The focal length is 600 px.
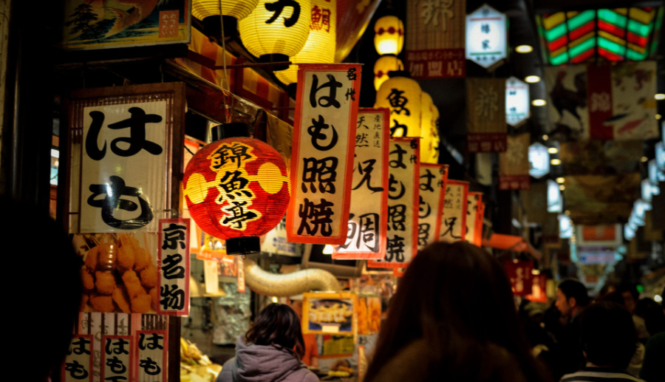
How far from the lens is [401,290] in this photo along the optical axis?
89.0 inches

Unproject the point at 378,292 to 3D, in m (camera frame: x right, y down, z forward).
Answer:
(0.92, 2.02, 12.07)

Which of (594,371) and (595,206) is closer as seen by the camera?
(594,371)

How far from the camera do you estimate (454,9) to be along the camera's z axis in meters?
10.8

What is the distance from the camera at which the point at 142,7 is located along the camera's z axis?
4.60 m

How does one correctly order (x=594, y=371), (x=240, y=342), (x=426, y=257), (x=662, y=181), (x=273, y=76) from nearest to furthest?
(x=426, y=257)
(x=594, y=371)
(x=240, y=342)
(x=273, y=76)
(x=662, y=181)

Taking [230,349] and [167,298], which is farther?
[230,349]

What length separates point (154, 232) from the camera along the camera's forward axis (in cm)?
445

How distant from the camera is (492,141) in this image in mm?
15391

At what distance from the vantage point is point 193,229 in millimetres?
6914

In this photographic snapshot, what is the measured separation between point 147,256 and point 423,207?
234 inches

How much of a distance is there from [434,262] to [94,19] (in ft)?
12.2

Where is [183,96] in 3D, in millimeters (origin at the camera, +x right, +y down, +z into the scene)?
(-1121, -712, 4555)

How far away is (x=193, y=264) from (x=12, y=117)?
6357 mm

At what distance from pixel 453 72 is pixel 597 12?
12.6 m

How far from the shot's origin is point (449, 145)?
19562mm

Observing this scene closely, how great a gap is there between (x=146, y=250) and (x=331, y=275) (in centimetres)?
625

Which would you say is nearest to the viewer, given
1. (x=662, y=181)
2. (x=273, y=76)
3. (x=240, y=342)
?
(x=240, y=342)

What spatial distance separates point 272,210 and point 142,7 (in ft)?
6.01

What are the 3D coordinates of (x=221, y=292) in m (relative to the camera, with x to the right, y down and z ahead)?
(-1.63, 1.50, 8.88)

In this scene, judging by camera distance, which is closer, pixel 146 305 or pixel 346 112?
pixel 146 305

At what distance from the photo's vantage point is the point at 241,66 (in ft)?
17.4

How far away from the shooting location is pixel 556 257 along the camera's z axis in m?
51.8
